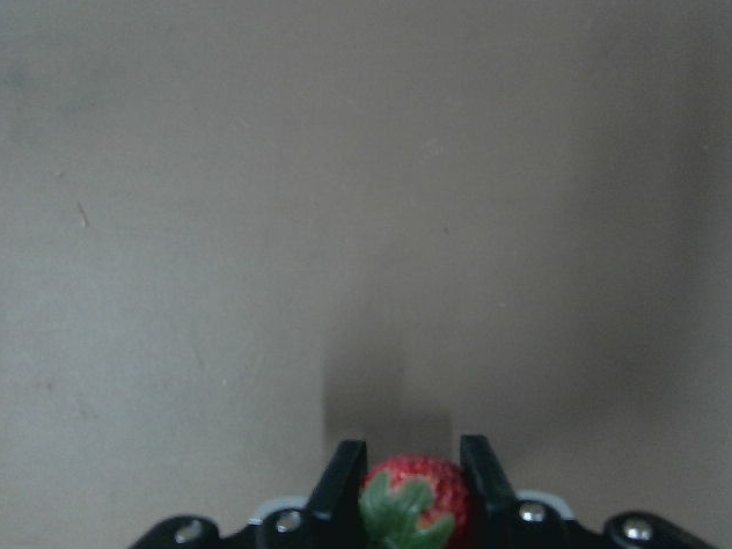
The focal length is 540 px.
Query: How much greater is the camera distance to point (392, 315) than to point (390, 502)?
Result: 26 mm
Query: Can you tell how far point (85, 185) is from the camera?
Result: 147 mm
Query: what is distance between point (575, 498) and point (194, 364)
Result: 119 mm
Query: Estimate the distance from the camera to point (285, 275).
Result: 151 mm
